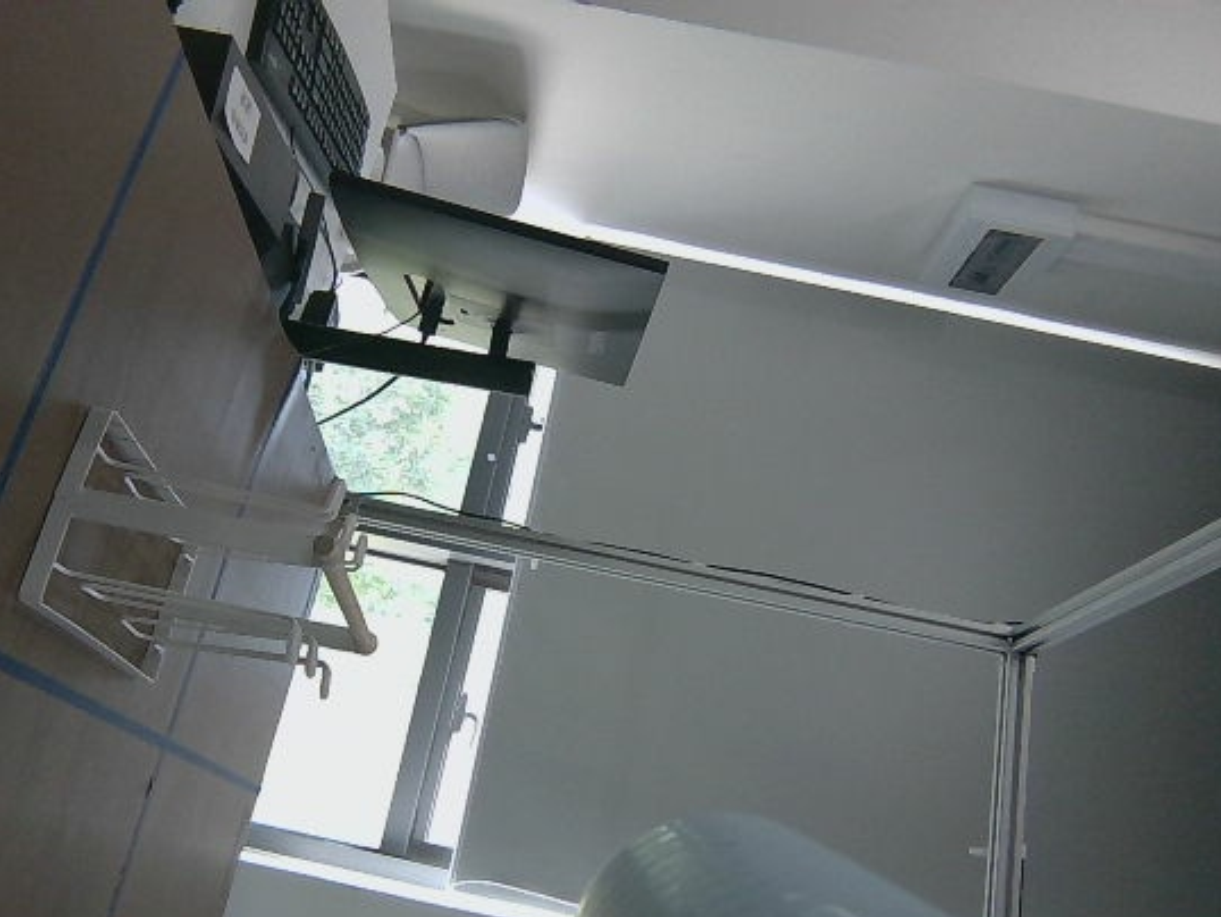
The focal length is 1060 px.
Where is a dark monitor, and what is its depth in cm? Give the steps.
Position in the image: (539, 296)
Endpoints: (352, 246), (645, 326)
Size in pixels = √((645 - 352)² + (326 - 246)²) = 304 px
Physical size ≈ 31.5 cm
Depth = focal length × physical size / size in pixels = 1060 × 31.5 / 304 = 109.8 cm
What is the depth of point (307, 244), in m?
1.188
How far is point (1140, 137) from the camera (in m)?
2.170
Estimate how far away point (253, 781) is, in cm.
125.8
